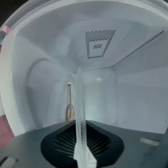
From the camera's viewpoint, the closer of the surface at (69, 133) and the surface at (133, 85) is the surface at (69, 133).
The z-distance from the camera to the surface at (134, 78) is 0.16 m.
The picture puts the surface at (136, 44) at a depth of 0.11 m.
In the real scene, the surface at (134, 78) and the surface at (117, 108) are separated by 0.17 m, point to point.
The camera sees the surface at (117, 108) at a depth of 0.26 m.
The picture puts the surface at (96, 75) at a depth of 0.29 m.
